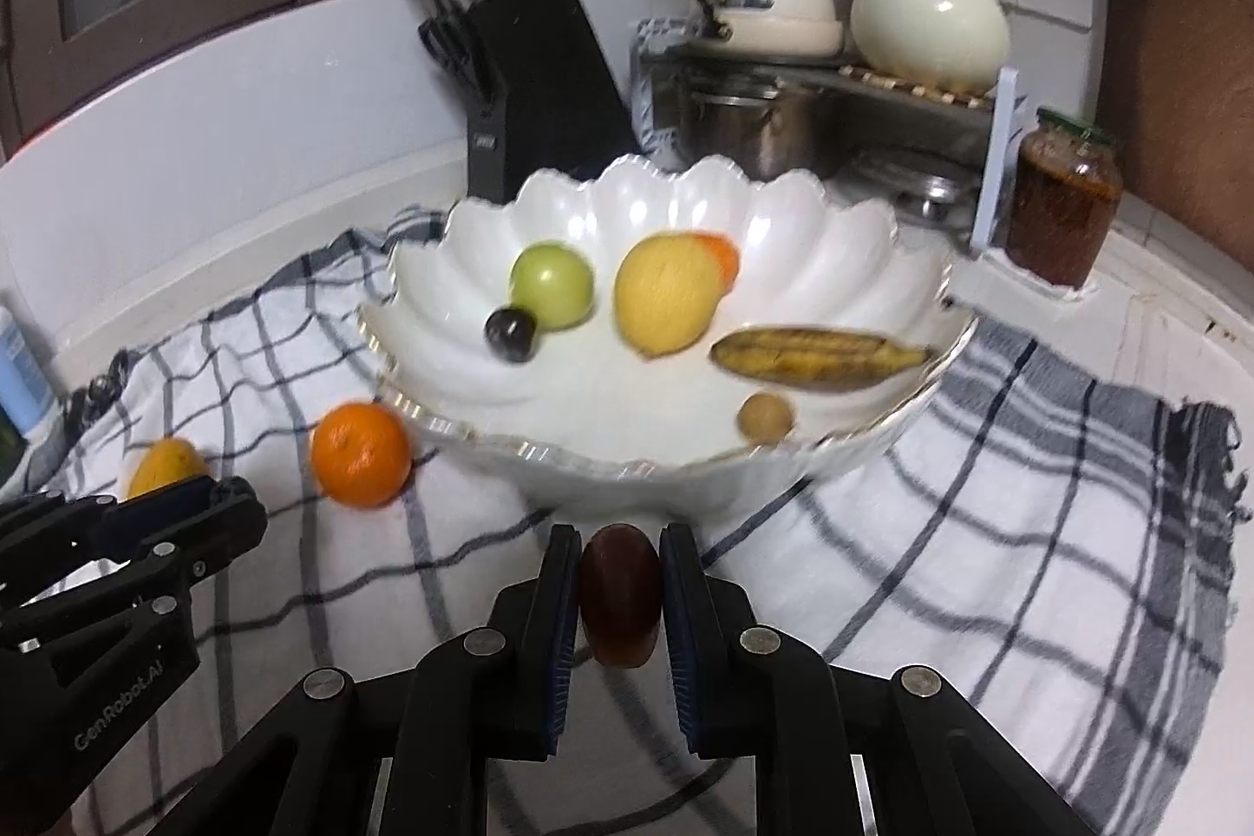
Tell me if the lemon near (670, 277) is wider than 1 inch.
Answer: yes
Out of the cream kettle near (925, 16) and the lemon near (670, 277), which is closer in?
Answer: the lemon
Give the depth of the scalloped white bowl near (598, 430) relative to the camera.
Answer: 9.5 inches
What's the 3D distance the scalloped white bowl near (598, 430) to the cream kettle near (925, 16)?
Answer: 17.0 inches
